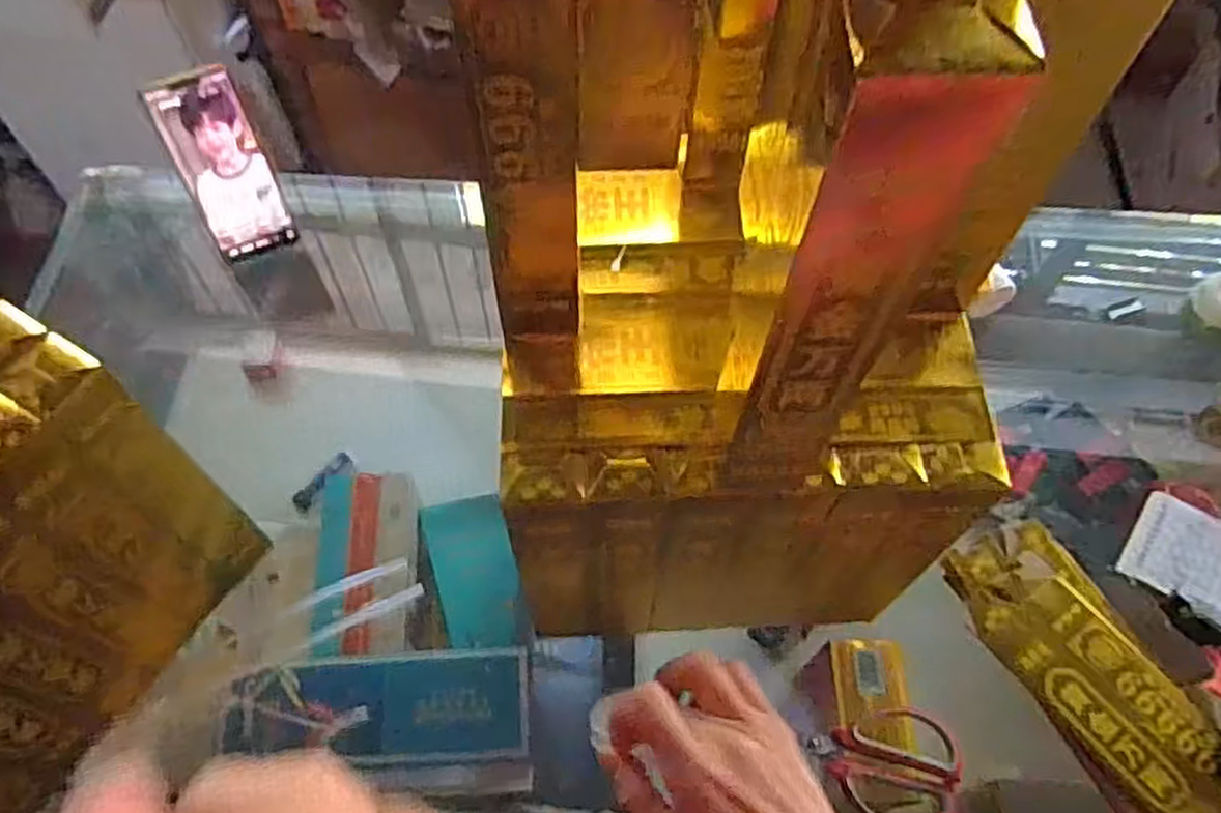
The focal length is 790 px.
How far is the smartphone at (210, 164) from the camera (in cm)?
69.1
